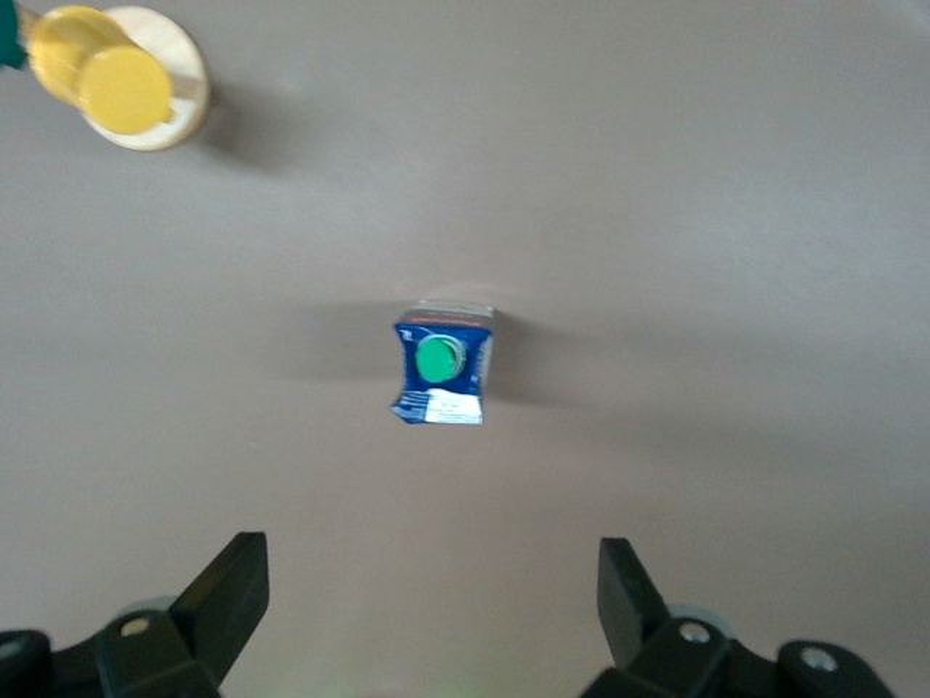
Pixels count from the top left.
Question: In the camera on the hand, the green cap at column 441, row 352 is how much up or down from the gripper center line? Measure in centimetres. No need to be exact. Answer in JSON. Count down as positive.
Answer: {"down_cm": -4}

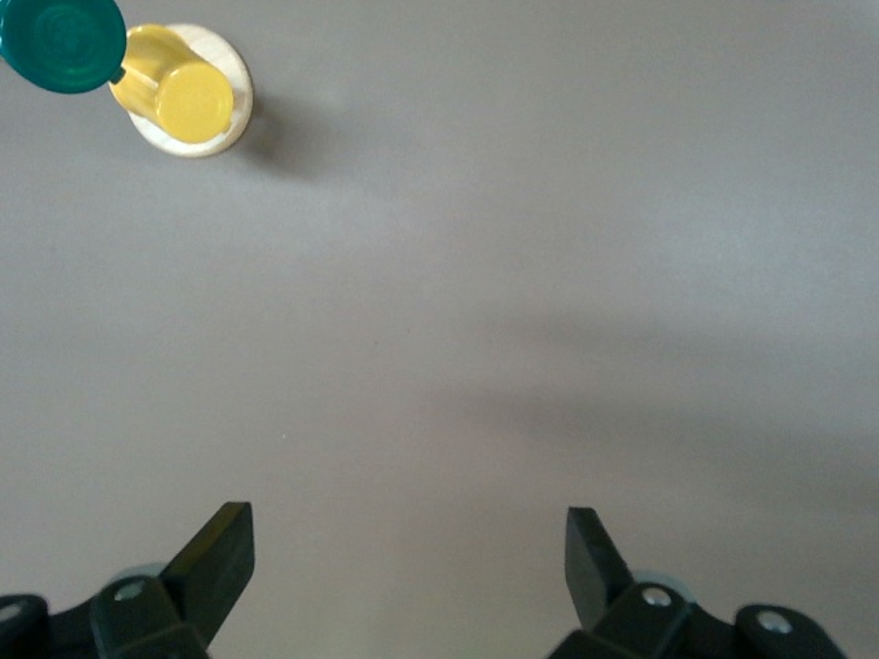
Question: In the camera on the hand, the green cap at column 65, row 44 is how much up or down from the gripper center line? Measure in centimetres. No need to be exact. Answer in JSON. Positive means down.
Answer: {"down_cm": -21}

